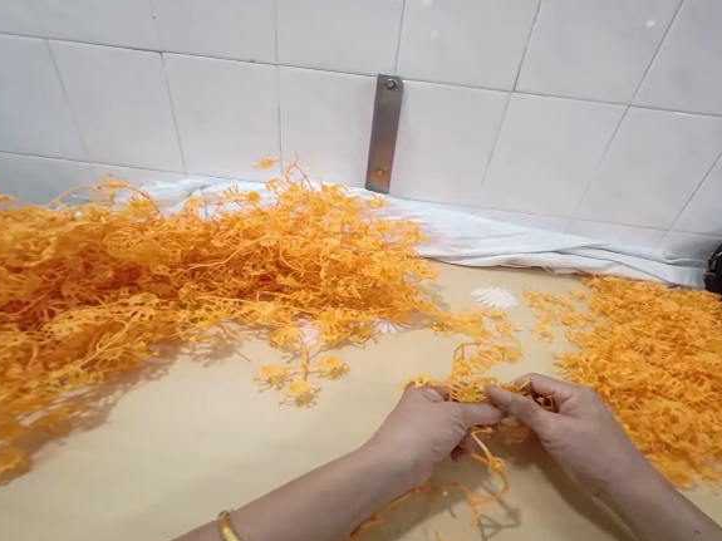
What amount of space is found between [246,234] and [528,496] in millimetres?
392

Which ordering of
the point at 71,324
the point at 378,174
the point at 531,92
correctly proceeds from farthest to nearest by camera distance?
1. the point at 378,174
2. the point at 531,92
3. the point at 71,324

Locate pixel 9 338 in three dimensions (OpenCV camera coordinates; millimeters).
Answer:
(-256, 67, 315)

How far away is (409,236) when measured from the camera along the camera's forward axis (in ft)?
1.435

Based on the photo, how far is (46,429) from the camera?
0.955 ft

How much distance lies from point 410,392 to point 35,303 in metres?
0.324

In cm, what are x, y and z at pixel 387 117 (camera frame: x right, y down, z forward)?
(3.8, -27.0, 53.5)

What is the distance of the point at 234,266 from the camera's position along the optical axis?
442mm

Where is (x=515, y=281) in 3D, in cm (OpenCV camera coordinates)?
(22.3, 2.1, 54.6)

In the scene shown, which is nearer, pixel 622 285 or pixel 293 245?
pixel 293 245

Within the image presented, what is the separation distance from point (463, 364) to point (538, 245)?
0.384m

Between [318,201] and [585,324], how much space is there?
0.374 meters

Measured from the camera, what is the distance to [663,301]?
0.465 metres

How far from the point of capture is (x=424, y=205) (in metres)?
0.585

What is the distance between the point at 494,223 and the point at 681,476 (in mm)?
446

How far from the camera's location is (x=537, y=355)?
40.0cm

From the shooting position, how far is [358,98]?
1.711 ft

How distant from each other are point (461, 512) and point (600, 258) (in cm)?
48.1

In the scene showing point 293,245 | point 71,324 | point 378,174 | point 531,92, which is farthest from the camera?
point 378,174

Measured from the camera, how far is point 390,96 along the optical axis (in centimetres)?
52.0

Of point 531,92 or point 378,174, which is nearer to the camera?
point 531,92

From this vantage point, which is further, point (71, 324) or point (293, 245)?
point (293, 245)

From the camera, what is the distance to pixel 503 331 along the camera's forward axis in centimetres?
42.9
